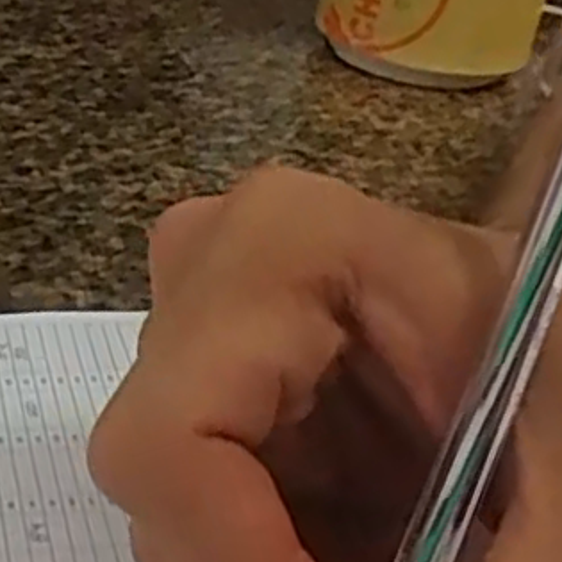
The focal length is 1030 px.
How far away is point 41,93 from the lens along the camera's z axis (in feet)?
1.31

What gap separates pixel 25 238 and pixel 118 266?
30mm

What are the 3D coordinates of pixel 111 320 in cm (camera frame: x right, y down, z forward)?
(-4.2, 1.0, 25.1)

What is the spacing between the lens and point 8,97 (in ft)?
1.28

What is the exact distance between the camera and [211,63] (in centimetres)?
46.5

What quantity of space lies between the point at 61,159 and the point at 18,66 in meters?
0.09

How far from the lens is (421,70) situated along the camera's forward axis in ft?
1.57

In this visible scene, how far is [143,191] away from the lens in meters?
0.34

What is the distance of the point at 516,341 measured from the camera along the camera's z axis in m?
0.15

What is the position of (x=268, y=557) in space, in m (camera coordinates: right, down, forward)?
(-0.002, 0.036, 0.136)

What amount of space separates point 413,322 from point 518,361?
16 mm

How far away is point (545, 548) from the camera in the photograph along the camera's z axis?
13.7 centimetres

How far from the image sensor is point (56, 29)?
1.539 feet

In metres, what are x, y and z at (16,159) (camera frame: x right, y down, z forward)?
(-0.090, -0.041, 0.344)

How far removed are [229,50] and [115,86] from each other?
0.08 m

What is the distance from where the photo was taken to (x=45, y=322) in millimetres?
244
